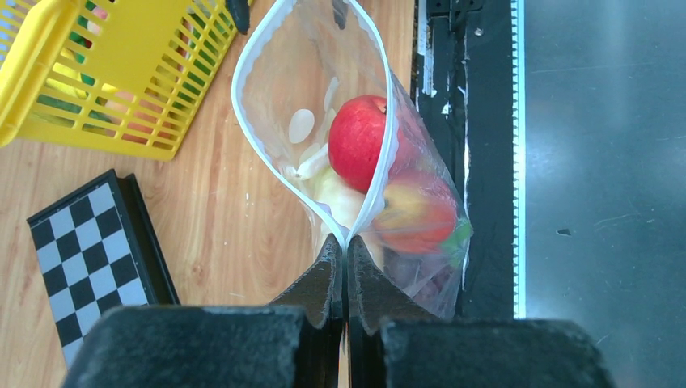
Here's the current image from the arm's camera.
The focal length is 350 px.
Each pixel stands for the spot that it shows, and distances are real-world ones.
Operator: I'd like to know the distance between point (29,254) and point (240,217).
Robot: 363 millimeters
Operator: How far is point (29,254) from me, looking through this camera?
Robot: 540 millimeters
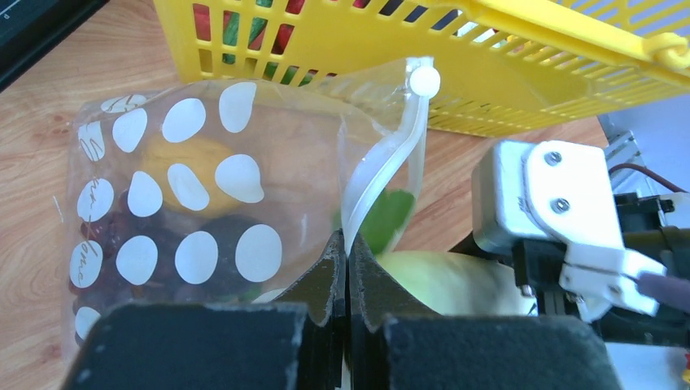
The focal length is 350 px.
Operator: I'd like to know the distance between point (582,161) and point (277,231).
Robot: 137 millimeters
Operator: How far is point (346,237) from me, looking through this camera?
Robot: 131 millimeters
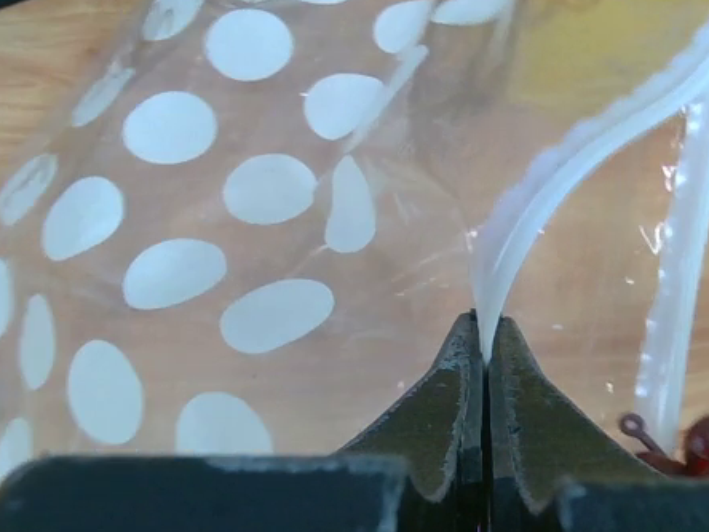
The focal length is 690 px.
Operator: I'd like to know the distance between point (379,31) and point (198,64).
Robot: 86 millimeters
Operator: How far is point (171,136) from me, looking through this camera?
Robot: 326 millimeters
